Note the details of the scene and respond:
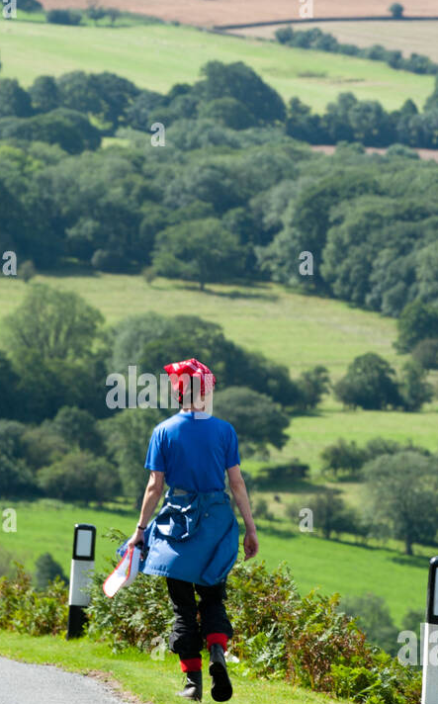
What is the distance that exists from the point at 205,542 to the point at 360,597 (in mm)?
67099

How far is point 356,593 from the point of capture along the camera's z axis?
259 ft

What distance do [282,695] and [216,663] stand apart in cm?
183

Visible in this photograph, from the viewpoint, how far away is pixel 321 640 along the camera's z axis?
14025 mm

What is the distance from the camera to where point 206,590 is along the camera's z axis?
11255 millimetres

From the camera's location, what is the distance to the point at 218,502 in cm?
1112

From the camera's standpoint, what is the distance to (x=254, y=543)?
36.7ft

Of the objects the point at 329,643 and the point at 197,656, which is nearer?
the point at 197,656

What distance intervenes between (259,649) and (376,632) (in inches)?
2145

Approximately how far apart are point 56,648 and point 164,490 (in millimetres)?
5659

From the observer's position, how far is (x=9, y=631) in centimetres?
2009

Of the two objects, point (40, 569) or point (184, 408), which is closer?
point (184, 408)

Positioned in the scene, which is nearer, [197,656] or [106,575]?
[197,656]

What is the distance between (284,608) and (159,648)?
142 cm

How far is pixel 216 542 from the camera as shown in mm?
11043

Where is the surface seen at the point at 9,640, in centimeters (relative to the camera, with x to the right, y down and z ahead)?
(-248, 341, 1842)

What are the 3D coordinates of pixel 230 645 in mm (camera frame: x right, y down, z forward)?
(116, 2809, 14968)

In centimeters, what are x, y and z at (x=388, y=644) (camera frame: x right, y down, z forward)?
(726, 1254, 6729)

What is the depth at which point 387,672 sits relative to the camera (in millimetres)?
13214

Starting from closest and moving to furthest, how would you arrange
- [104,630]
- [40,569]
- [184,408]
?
[184,408] < [104,630] < [40,569]

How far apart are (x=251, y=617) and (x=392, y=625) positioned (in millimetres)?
57978

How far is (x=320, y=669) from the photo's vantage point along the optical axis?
13.9 metres

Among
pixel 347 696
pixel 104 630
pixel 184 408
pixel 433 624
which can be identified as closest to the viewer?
pixel 433 624
